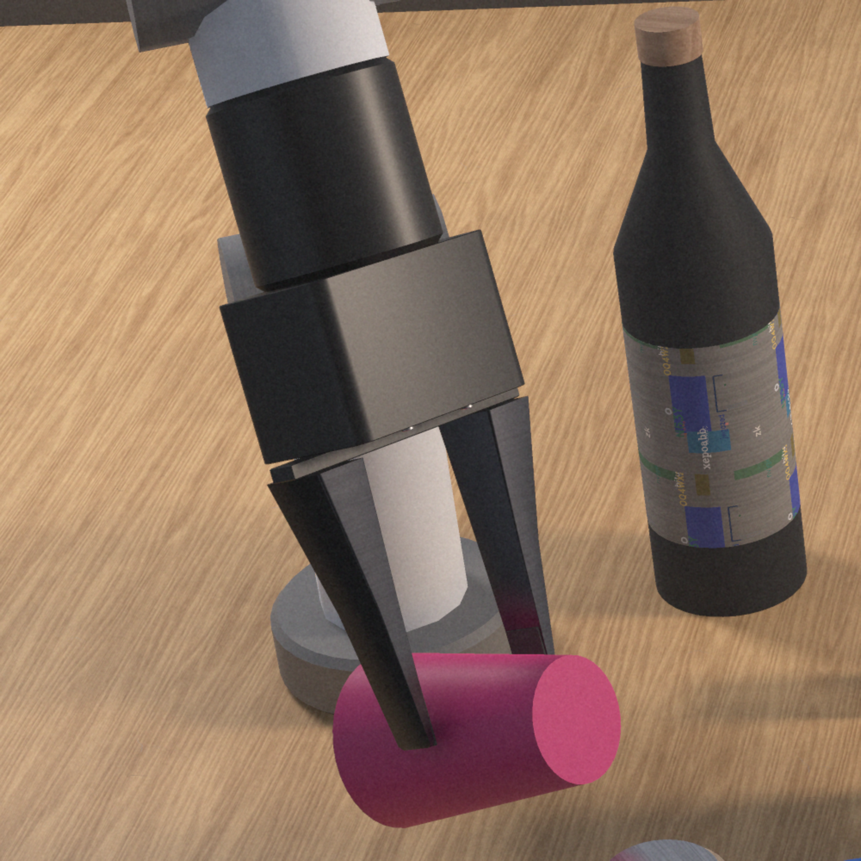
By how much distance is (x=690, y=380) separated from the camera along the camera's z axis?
157.5 centimetres

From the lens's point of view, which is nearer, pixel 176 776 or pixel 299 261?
pixel 299 261

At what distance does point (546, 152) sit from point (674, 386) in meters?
0.596

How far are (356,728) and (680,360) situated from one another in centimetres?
34.9

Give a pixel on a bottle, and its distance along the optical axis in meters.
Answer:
(705, 350), 1.566 meters

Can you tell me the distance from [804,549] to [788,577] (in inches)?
0.91

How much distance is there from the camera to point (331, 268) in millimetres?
1238

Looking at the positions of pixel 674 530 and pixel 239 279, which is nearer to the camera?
pixel 239 279

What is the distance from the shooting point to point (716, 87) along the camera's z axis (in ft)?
7.236

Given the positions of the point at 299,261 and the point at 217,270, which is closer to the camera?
the point at 299,261

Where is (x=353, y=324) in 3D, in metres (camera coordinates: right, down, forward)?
(-0.028, -0.039, 1.229)

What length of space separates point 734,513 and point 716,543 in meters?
0.019

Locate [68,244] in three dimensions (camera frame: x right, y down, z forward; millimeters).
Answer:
(-232, -119, 2134)

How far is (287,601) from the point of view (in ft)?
5.385

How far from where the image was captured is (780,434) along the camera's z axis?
5.268 ft

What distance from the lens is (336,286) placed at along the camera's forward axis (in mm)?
1226

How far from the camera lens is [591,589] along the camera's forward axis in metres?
1.678

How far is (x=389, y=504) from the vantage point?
1.568 meters
